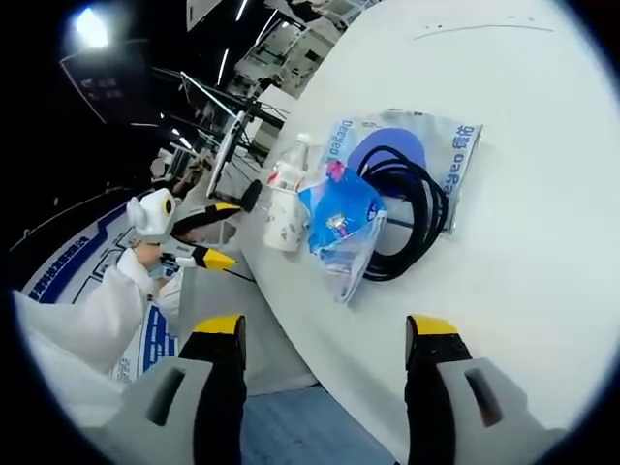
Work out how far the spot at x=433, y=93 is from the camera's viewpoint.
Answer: Somewhere near 187 millimetres.
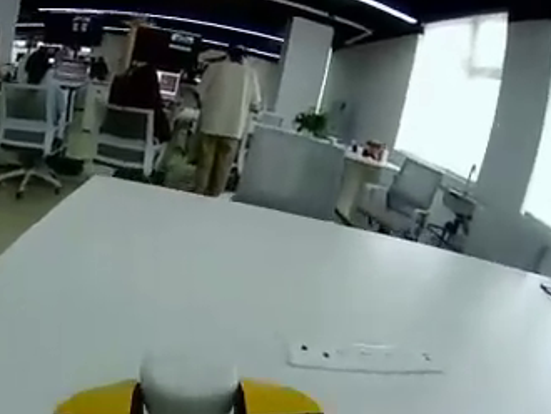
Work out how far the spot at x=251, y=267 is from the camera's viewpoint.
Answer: Somewhere near 644 millimetres.
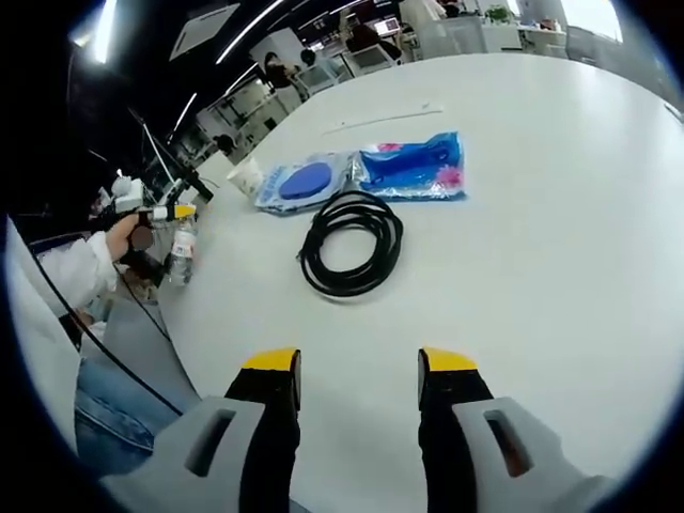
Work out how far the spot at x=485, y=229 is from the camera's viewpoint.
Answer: Somewhere near 177 millimetres.
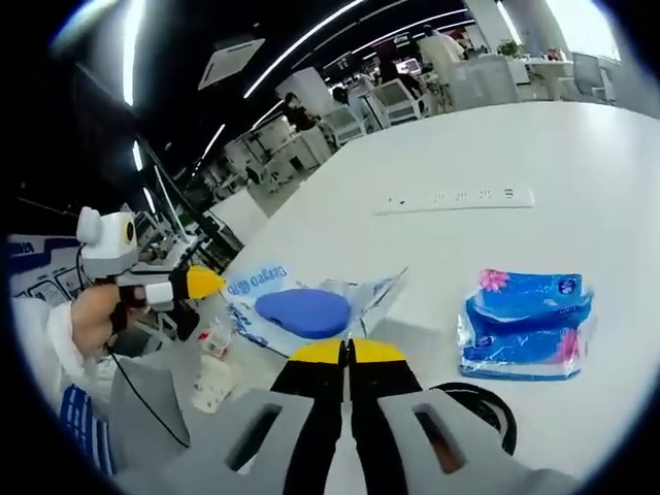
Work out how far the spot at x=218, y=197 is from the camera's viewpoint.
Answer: Somewhere near 4632 millimetres.
